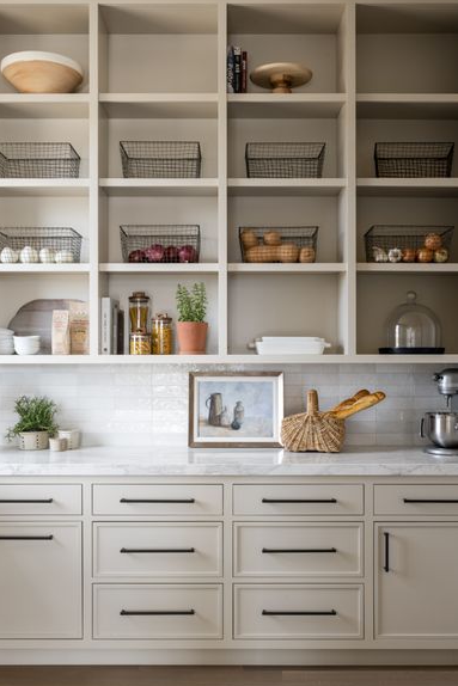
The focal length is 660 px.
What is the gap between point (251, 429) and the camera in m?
3.15

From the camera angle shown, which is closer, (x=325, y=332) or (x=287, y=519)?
(x=287, y=519)

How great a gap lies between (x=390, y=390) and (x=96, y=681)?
73.6 inches

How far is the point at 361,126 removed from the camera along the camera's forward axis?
10.7ft

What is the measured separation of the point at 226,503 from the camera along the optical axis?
269 centimetres

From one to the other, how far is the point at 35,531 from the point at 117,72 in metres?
2.19

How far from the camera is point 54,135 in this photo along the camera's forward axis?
326 centimetres

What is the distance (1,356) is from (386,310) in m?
1.84

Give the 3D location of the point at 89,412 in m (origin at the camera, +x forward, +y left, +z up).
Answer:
(3.26, 0.69, -0.35)

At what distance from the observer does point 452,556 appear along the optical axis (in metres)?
2.70

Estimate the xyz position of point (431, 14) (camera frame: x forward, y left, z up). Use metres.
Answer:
(3.06, -0.92, 1.49)

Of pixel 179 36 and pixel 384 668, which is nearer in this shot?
pixel 384 668

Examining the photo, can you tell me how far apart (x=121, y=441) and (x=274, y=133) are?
1.69 m

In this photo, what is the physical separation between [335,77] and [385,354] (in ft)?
4.54

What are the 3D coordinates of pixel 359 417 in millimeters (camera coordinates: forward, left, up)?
(3273, -645, -371)

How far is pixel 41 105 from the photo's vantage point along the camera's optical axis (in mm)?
3041

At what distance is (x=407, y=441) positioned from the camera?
3.28 m

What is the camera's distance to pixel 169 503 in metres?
2.69

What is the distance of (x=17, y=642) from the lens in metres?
2.66

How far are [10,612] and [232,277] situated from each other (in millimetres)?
1791
